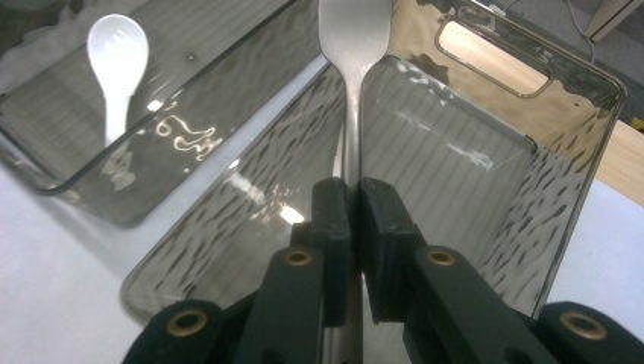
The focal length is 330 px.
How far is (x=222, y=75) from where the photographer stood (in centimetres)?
19.2

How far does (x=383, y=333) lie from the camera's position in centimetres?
20.6

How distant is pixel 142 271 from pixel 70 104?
0.18 m

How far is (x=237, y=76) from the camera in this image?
205mm

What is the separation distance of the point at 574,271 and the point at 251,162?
24.1cm

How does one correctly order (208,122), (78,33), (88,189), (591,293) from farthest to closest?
(78,33)
(591,293)
(208,122)
(88,189)

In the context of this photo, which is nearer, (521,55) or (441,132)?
(521,55)

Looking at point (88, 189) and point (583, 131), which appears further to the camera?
point (583, 131)

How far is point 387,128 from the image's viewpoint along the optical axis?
0.859ft

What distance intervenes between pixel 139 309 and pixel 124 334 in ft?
0.28

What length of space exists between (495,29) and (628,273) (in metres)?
0.20

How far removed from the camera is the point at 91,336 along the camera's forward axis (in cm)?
19.4

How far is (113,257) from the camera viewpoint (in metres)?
0.21

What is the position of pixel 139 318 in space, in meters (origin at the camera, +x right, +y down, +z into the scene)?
(-0.074, 0.056, 0.133)

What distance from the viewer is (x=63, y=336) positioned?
7.59 inches

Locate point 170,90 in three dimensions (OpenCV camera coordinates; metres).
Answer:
(-0.118, -0.072, 0.258)

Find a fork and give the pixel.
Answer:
(350,46)

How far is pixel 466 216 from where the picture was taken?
9.48 inches
